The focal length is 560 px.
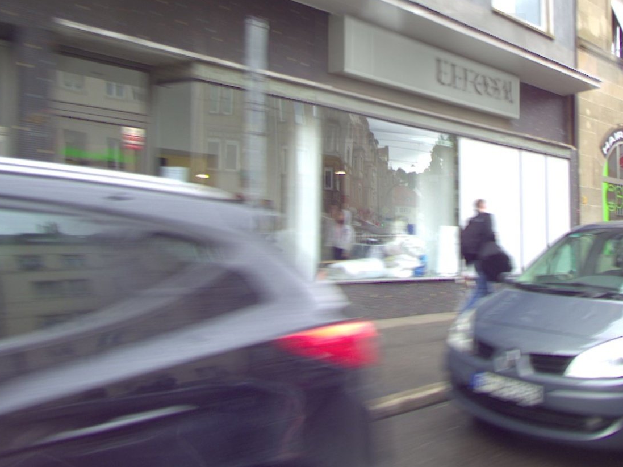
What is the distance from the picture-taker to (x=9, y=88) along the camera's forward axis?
20.6ft

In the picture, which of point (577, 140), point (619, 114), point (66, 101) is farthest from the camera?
point (619, 114)

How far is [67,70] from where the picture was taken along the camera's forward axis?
7.42 m

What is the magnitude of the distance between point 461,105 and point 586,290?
6.28 m

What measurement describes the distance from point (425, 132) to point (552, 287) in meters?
5.71

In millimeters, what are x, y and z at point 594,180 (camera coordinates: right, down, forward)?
(6317, -1136, 11995)

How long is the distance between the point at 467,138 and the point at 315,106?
10.1 feet

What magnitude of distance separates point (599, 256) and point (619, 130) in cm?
886

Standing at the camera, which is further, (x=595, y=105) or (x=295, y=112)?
(x=595, y=105)

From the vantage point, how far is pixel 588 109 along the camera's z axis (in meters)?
11.9

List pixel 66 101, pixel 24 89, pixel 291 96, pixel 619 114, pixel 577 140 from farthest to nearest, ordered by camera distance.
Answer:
pixel 619 114 > pixel 577 140 > pixel 291 96 > pixel 66 101 > pixel 24 89

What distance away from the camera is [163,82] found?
22.9 feet

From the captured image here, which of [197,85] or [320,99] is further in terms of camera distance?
[320,99]

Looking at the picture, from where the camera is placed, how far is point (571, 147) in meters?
11.4

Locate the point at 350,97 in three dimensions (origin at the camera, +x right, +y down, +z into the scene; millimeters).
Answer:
(579, -1869, 8015)

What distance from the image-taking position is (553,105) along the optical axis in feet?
37.8

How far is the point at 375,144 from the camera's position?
10456 millimetres

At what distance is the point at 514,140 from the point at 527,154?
488 millimetres

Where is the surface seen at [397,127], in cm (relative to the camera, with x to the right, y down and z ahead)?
(157, -183, 997)

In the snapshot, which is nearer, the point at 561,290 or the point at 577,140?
the point at 561,290

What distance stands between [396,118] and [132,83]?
378 cm

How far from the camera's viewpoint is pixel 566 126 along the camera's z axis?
11777mm

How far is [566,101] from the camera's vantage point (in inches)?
466
